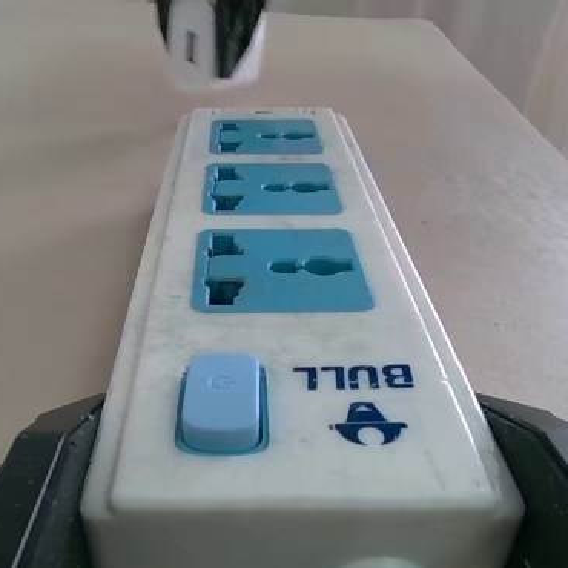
What's the depth of the blue switch @ (221, 399) in this frame? Use centimetres. Use a full sentence.
Answer:
Seen from the camera, the blue switch @ (221, 399) lies at a depth of 9 centimeters.
How far should the jaws open to grab the blue switch @ (221, 399)? Use centimetres. Use a full sentence.
Answer:
The width of the blue switch @ (221, 399) is 1 centimeter.
